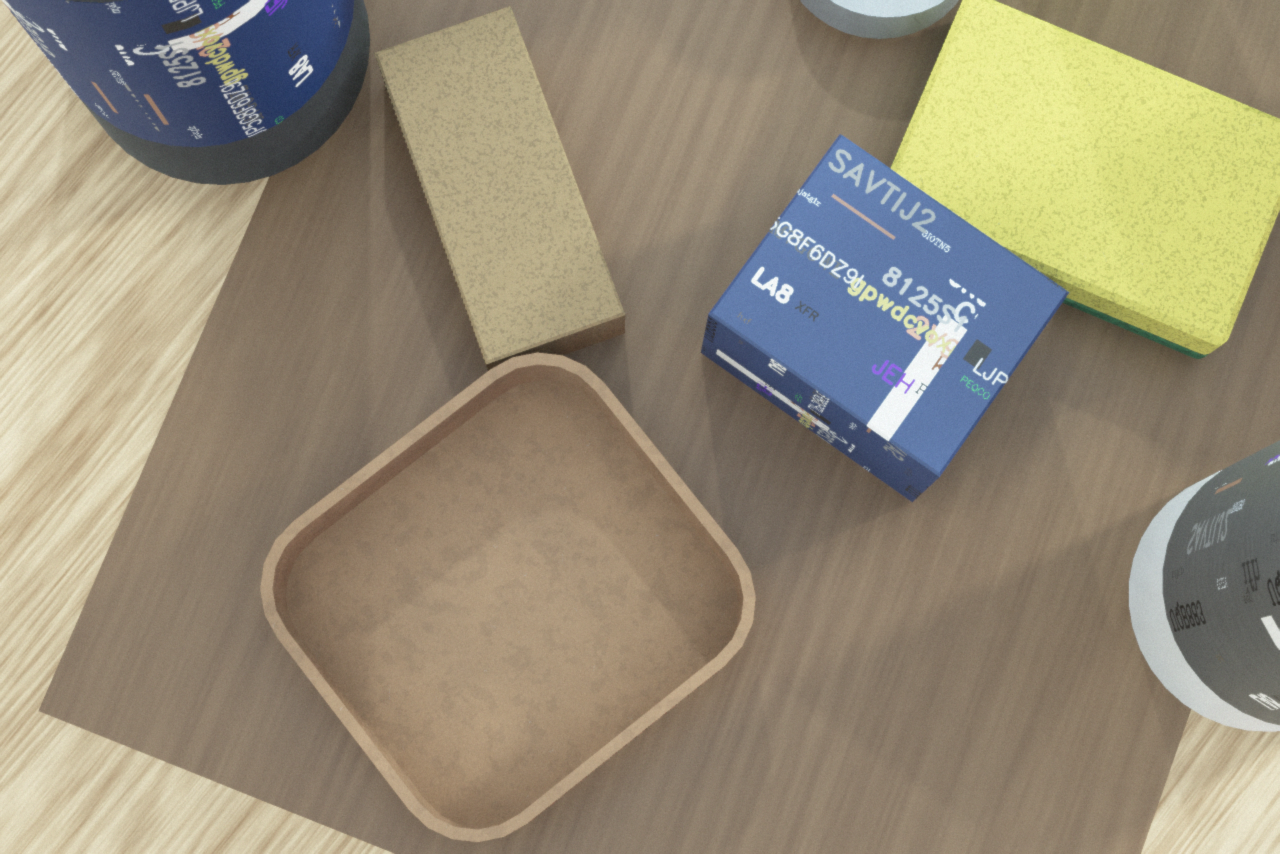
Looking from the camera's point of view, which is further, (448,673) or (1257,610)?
(448,673)

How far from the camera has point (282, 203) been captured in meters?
0.650

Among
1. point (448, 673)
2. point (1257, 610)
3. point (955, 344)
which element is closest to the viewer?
point (1257, 610)

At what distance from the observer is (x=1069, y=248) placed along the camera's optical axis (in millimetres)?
625

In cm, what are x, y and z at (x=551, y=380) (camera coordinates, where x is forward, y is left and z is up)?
(63.8, 2.6, 1.4)

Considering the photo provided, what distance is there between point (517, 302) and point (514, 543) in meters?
0.070

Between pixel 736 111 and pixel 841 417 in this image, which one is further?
pixel 736 111

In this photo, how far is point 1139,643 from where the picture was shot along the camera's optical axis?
63.0cm

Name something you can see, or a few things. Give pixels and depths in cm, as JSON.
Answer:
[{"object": "tray", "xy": [507, 596], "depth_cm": 62.9}]

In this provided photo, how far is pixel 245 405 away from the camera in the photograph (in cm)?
64.0

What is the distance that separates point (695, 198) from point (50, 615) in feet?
0.733

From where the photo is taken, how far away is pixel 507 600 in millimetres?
629

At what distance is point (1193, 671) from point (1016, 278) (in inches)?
4.58

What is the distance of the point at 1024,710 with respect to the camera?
24.74 inches

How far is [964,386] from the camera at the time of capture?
1.923ft

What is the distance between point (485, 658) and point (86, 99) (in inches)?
7.51

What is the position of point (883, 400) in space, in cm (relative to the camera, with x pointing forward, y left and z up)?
(58.5, -6.5, 0.7)

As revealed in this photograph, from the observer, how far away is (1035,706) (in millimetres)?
629
